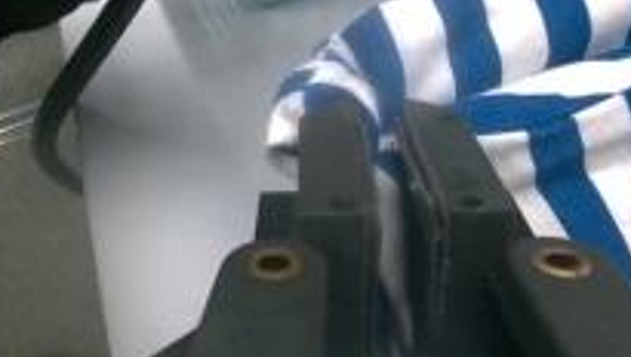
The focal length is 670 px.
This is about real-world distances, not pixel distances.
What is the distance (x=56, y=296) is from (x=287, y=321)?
108.2 cm

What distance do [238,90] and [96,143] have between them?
0.192ft

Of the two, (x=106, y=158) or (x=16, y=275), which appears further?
(x=16, y=275)

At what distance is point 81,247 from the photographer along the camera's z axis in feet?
3.634

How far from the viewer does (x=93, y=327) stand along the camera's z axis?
101.8 centimetres

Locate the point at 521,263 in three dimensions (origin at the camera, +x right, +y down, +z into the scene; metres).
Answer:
(0.022, 0.009, 0.071)

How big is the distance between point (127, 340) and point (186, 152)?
75 millimetres

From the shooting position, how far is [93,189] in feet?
0.805

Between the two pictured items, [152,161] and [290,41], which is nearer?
[152,161]

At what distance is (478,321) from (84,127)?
220 millimetres

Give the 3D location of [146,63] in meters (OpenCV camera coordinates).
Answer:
(-0.073, -0.050, 0.287)

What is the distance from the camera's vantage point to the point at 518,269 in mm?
70

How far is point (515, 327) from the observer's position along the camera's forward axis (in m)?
0.068

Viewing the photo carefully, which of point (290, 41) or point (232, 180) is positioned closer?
point (232, 180)

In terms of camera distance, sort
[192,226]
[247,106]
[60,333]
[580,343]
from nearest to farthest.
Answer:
[580,343] → [192,226] → [247,106] → [60,333]

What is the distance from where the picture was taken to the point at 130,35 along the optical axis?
30.0cm

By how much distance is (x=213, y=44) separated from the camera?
288 millimetres

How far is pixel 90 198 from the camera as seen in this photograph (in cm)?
24.3

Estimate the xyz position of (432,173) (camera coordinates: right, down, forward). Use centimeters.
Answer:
(1.5, -0.1, 8.6)

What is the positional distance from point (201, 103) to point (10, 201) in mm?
1045

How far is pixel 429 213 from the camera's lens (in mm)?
82

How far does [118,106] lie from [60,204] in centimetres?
96.9

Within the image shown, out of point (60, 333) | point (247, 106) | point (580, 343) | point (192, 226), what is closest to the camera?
point (580, 343)
